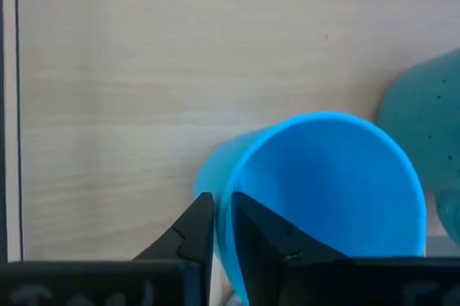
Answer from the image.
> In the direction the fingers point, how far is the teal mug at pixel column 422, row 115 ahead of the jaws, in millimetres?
75
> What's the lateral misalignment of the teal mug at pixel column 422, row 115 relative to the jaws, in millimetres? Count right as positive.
133
